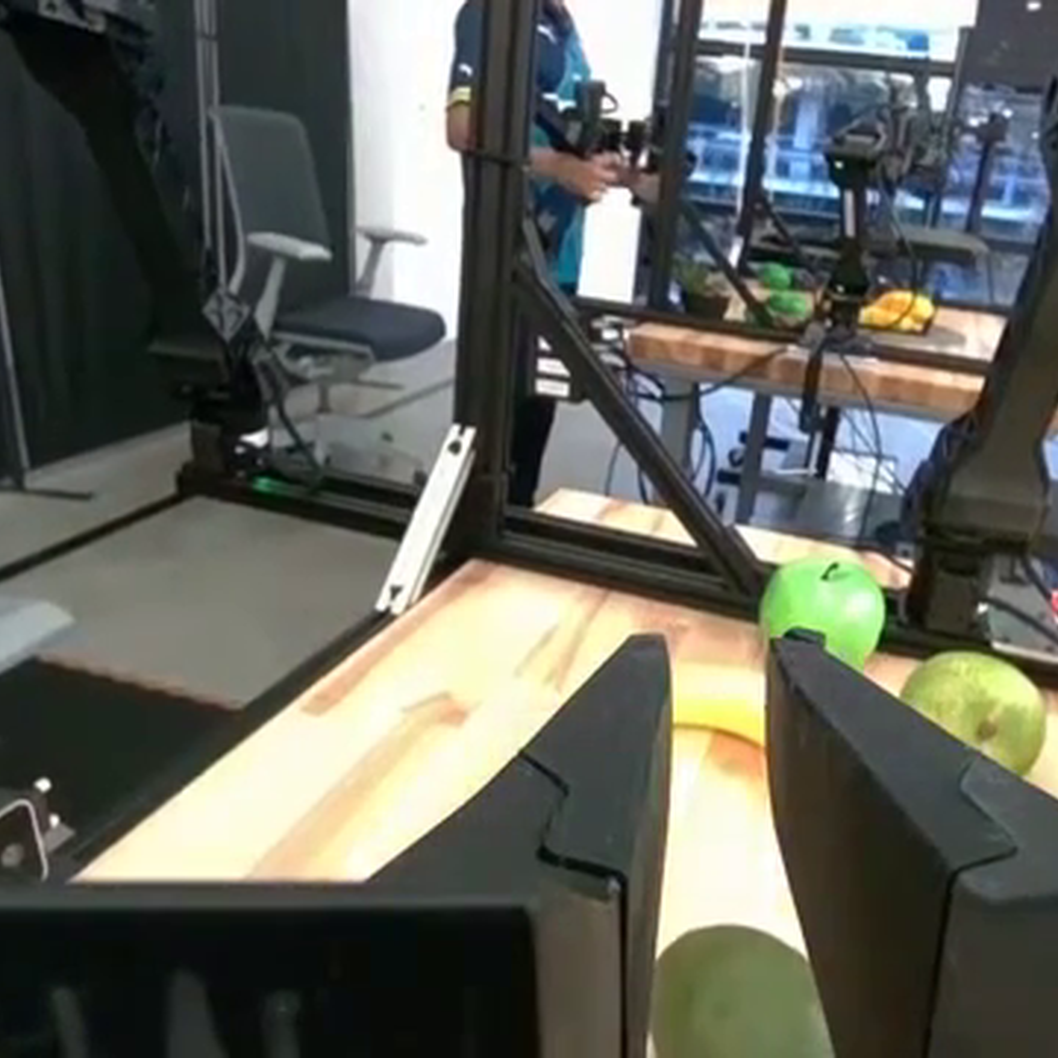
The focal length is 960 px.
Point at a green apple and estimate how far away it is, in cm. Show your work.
Location: (824, 598)
Endpoints: (767, 583), (883, 625)
Size in the image = √((883 - 767)² + (625 - 583)²) = 123 px
Physical size ≈ 8.0 cm
Distance from the camera = focal length × physical size / size in the image = 960 × 8.0 / 123 = 62.4 cm
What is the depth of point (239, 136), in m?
3.018
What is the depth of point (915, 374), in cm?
166.6
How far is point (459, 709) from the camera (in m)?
0.565
